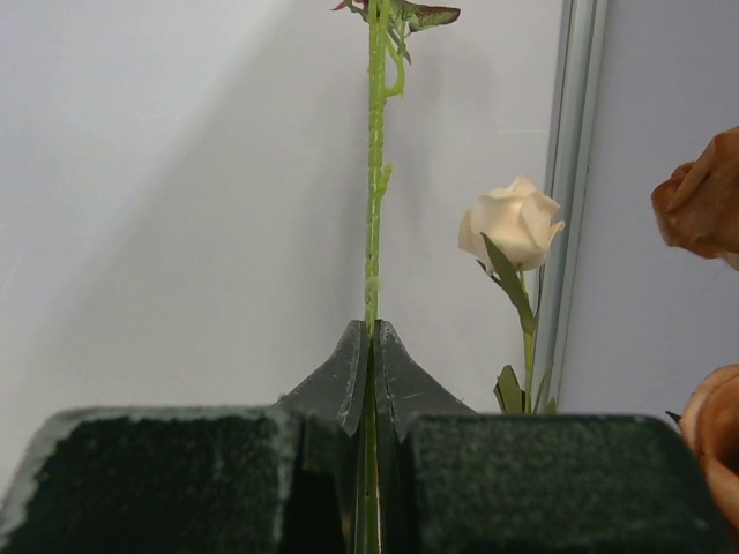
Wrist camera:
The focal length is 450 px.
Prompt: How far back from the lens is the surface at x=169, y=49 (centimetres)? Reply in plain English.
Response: The depth of the surface at x=169, y=49 is 44.9 centimetres.

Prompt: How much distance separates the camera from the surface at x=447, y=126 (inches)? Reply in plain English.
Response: In camera coordinates, the surface at x=447, y=126 has a depth of 18.7 inches.

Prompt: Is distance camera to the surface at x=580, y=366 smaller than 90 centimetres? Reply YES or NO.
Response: YES

